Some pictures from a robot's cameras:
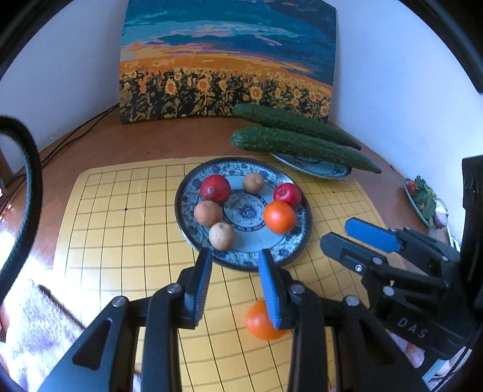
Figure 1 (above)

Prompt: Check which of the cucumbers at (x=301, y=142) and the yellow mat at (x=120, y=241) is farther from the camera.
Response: the cucumbers

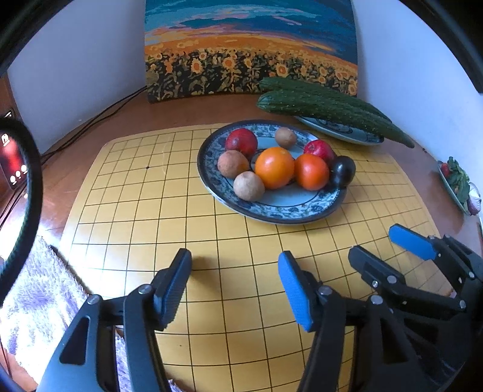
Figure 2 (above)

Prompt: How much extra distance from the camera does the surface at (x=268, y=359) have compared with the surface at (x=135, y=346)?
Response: 1.7 in

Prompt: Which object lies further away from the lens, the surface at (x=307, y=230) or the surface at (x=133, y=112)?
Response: the surface at (x=133, y=112)

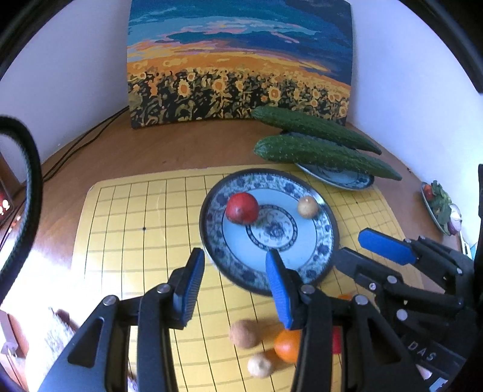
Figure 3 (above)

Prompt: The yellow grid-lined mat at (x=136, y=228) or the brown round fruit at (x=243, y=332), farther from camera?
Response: the yellow grid-lined mat

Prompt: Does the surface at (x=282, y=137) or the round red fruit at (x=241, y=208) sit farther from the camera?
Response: the surface at (x=282, y=137)

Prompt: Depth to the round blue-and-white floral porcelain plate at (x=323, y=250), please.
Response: 6.8 in

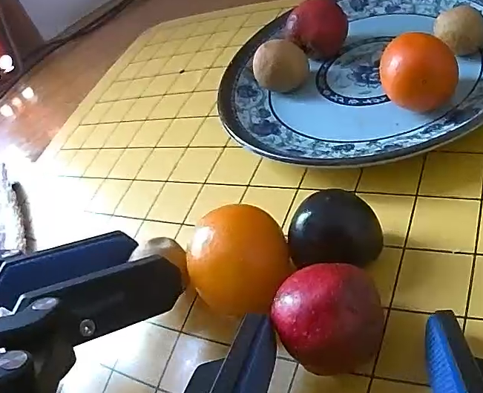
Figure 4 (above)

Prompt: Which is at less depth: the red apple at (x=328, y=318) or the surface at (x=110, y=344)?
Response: the red apple at (x=328, y=318)

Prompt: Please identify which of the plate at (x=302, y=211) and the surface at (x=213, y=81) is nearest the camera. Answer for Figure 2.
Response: the plate at (x=302, y=211)

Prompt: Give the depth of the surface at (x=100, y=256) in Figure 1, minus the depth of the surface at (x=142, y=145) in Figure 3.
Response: -4.7 in

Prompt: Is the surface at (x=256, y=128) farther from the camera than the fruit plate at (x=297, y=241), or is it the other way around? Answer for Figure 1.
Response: the surface at (x=256, y=128)

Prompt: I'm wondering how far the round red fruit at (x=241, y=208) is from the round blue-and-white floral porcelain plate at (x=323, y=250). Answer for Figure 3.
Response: 3.8 in

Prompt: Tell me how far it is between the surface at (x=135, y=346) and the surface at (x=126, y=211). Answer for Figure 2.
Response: 5.1 in

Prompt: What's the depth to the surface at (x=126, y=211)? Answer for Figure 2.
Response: 5.8 in

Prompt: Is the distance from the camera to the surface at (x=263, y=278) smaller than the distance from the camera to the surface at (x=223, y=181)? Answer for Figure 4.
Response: yes

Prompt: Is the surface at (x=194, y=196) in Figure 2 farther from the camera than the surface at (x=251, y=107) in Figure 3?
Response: no

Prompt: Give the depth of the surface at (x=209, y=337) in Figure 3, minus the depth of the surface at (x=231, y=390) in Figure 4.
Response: 1.4 in

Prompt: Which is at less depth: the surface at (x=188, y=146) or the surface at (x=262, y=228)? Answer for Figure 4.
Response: the surface at (x=262, y=228)

